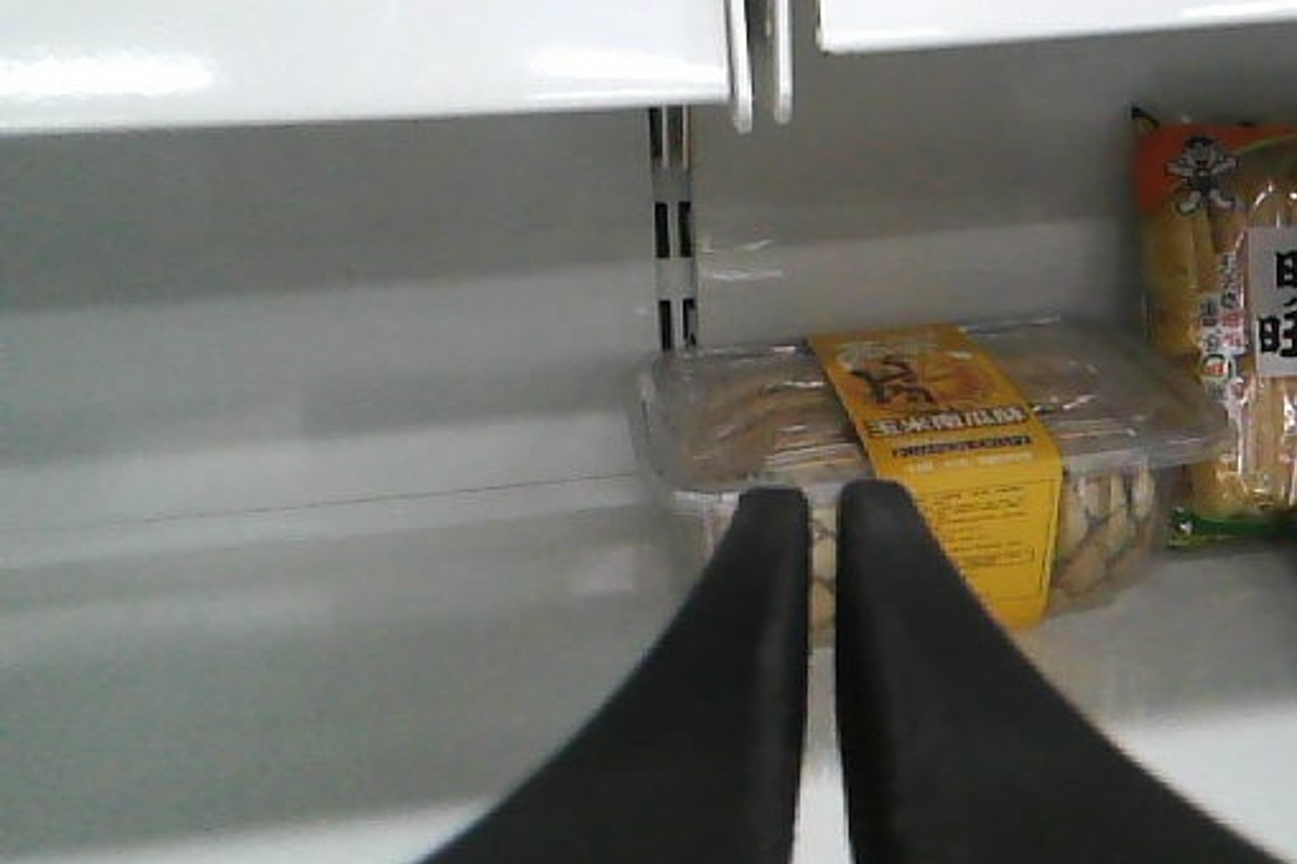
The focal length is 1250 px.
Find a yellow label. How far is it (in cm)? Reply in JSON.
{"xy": [949, 429], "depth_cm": 49.5}
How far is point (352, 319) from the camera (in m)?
0.585
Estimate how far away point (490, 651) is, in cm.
52.5
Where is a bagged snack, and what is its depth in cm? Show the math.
Position in the image: (1265, 289)
Opposite edges: (1266, 126), (1281, 531)
Apparent span = √((1281 - 1266)² + (531 - 126)²) = 405 px
True span ≈ 18.9 cm
Depth = focal length · true span / apparent span = 1250 · 18.9 / 405 = 58.3 cm
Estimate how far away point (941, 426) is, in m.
0.498
